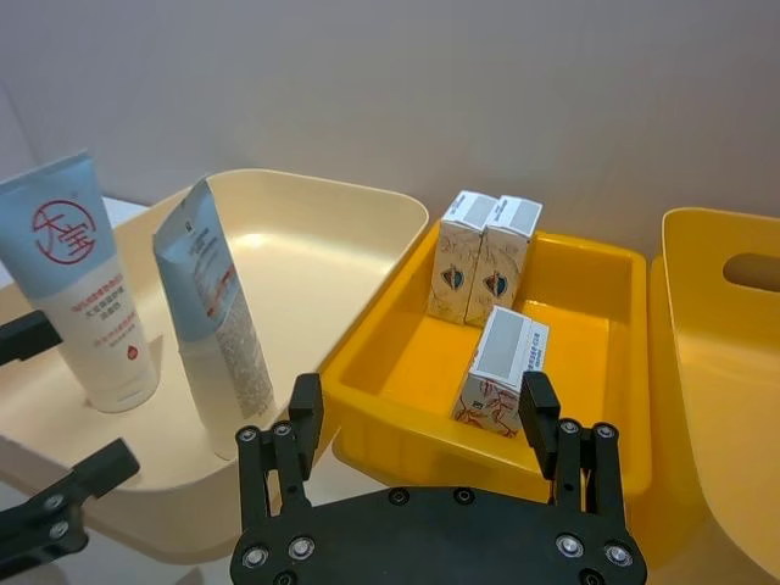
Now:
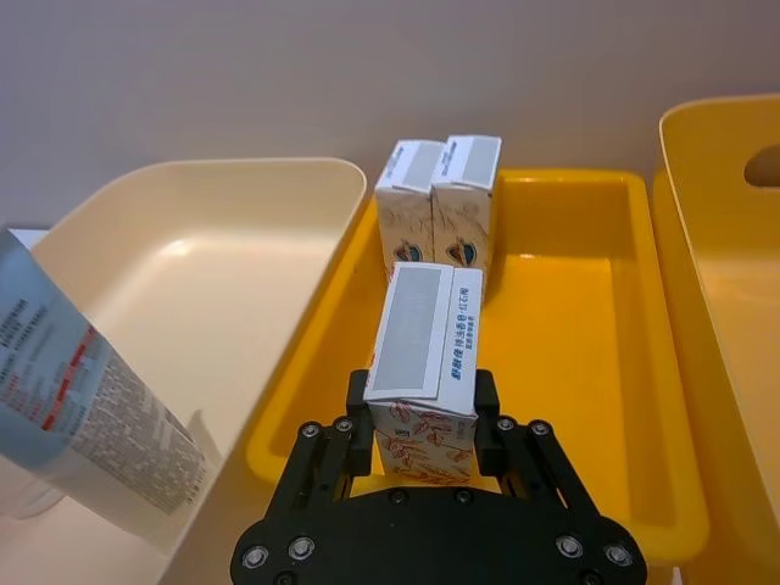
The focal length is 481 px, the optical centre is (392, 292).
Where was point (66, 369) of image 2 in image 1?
[219, 283]
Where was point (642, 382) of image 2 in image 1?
[620, 397]
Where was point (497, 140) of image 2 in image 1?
[539, 205]
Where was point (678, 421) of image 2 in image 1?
[641, 416]
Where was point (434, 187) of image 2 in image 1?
[487, 227]
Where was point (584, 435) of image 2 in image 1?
hidden
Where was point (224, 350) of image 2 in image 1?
[283, 324]
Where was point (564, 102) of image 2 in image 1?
[595, 189]
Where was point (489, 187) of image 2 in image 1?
[529, 236]
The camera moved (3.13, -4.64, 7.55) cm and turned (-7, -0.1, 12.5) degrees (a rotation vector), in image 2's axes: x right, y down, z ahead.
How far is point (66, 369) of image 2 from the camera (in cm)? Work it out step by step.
In image 1: (219, 283)
Lens distortion: small
Corrected for the turn = (219, 283) rotated by (7, 0.1, -12.5) degrees = (215, 262)
Shift in x = 215 − 66 = 149 px
Pixels from centre = 215 − 392 = -177 px
Depth = (focal length × move right − pixels from centre × move ahead) ÷ shift = (481 × 3.13 − (-177) × 7.55) ÷ 149 = (1505.53 − (-1336.35)) ÷ 149 = 2841.88 ÷ 149 = 19.1 cm
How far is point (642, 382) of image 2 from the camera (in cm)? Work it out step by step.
In image 1: (620, 397)
Lens distortion: small
Corrected for the turn = (620, 397) rotated by (7, 0.1, -12.5) degrees = (629, 286)
Shift in y = 286 − 382 = -96 px
Pixels from centre = 286 − 292 = -6 px
Depth = (focal length × move down − pixels from centre × move ahead) ÷ shift = (481 × (-4.64) − (-6) × 7.55) ÷ (-96) = (-2231.84 − (-45.3)) ÷ (-96) = -2186.54 ÷ (-96) = 22.8 cm
